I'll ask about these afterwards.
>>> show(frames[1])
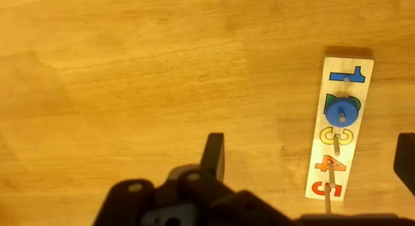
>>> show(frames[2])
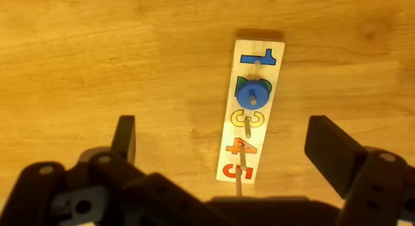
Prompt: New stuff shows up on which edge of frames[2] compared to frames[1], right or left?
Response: Right.

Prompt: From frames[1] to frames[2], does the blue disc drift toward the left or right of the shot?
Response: Left.

